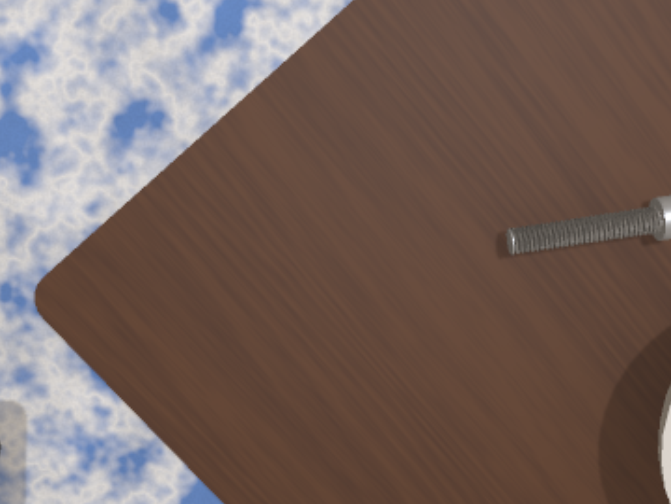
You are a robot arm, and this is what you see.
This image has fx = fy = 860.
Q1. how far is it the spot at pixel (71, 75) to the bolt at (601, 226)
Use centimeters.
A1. 15.5 cm.

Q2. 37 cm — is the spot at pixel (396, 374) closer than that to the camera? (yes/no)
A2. Yes.

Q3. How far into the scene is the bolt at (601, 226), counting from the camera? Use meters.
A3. 0.245 m.

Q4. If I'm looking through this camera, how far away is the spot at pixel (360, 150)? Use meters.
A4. 0.249 m.

